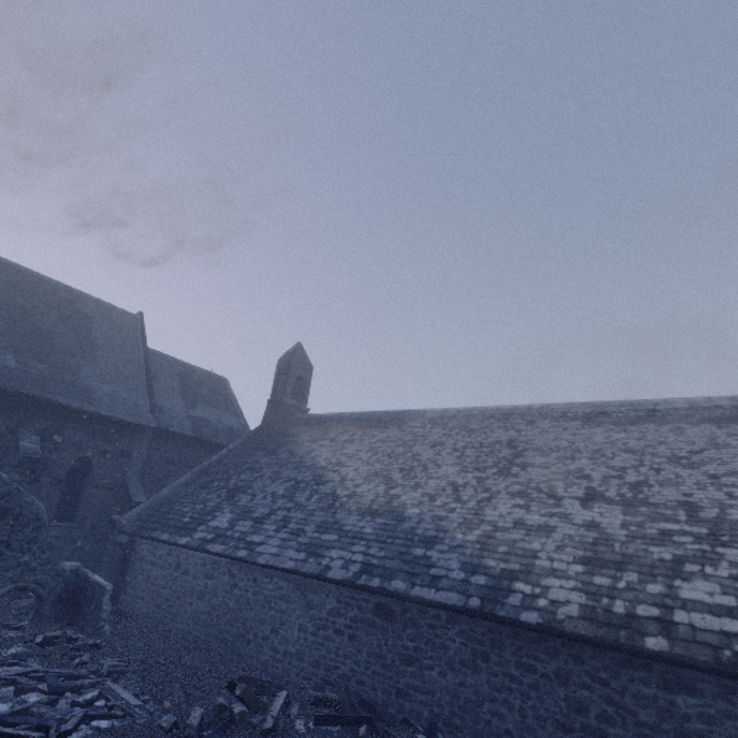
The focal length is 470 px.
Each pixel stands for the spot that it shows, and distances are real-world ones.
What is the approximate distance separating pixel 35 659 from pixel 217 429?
14.5 metres

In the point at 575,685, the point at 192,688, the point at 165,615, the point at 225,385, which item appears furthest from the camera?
the point at 225,385

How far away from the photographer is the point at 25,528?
1314cm

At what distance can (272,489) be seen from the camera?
675 inches

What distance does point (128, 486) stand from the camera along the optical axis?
769 inches

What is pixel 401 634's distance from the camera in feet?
33.9

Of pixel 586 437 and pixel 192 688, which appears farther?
pixel 586 437

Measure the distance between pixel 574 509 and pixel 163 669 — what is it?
416 inches

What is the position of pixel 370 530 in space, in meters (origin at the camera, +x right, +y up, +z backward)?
(0.04, -4.51, -12.98)

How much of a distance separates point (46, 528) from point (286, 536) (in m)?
6.92

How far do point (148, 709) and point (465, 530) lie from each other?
7.77 meters

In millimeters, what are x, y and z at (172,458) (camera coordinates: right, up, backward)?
(-9359, -4325, -22237)

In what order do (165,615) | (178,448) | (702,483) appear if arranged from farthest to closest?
(178,448) → (165,615) → (702,483)

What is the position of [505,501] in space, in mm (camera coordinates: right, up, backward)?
(3583, -3506, -12338)

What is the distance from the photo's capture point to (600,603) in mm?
8697

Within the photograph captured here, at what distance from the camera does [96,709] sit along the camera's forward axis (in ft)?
29.5

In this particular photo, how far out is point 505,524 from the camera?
1149 cm

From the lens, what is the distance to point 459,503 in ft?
42.0

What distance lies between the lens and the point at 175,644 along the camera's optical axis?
1314 centimetres

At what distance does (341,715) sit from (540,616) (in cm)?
467

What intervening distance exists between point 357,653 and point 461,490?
16.3ft

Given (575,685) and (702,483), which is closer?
(575,685)

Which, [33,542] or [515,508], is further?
[33,542]
